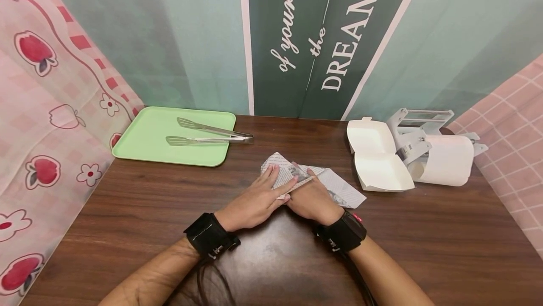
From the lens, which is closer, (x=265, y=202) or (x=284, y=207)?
(x=265, y=202)

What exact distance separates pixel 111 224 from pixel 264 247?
334 millimetres

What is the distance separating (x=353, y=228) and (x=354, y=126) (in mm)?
348

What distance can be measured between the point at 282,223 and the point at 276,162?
0.15 meters

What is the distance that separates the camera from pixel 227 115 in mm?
613

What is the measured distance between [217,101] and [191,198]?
0.33m

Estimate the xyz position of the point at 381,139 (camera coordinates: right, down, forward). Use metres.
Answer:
(0.325, -0.042, 0.557)

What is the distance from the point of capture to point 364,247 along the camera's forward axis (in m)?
0.32

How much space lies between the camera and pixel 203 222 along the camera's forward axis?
0.34 metres

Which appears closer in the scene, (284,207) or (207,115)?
(284,207)

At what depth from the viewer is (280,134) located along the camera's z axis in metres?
0.60

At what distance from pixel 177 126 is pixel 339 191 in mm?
495

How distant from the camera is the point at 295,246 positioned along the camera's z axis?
1.344 feet

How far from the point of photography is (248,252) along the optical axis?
1.319ft

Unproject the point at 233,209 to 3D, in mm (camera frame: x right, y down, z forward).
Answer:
(-62, 113, 356)

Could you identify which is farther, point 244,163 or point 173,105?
point 173,105

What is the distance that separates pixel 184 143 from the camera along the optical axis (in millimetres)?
539

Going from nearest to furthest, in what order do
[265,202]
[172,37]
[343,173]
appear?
1. [265,202]
2. [172,37]
3. [343,173]

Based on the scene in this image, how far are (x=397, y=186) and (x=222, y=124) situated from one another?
1.619 feet

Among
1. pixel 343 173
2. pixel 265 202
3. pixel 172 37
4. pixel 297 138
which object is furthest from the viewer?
pixel 297 138

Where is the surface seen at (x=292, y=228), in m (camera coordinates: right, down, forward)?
(0.055, 0.182, 0.430)

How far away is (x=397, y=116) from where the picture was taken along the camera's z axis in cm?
54.6

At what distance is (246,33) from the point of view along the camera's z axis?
16.92 inches
